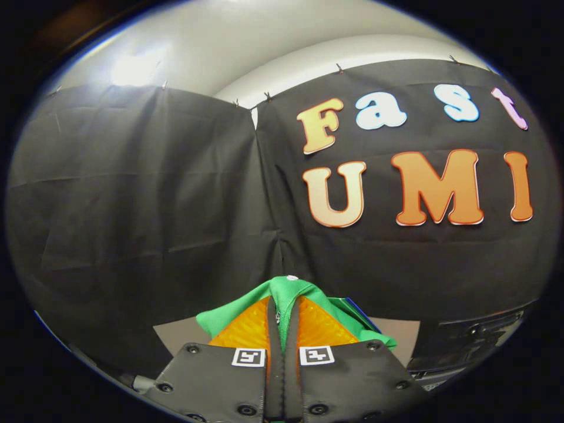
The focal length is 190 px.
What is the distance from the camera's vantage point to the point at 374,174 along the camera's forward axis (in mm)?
803

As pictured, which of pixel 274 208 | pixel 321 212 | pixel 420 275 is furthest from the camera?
pixel 274 208

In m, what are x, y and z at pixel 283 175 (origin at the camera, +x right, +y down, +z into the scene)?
(0.010, -0.281, 1.282)

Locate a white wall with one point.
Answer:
(231, 41)

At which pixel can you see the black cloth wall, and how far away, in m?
(136, 194), 0.719 m

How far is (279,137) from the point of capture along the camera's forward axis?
50.84 inches

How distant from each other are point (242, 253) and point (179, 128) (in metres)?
0.934

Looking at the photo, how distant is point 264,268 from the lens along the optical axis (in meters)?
1.138

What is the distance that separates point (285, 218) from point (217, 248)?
49.0 centimetres

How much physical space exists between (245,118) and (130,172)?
3.201 feet

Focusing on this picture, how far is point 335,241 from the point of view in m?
0.988

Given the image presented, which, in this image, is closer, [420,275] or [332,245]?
[420,275]

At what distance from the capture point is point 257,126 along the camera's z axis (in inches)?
54.09

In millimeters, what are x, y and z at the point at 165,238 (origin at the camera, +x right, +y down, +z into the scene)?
(-554, 140, 793)

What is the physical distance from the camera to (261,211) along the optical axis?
1202 mm

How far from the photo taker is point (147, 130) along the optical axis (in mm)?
768

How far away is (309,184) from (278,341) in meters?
1.052

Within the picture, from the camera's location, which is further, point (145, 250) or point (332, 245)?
point (332, 245)

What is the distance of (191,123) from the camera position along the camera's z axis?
3.243 feet
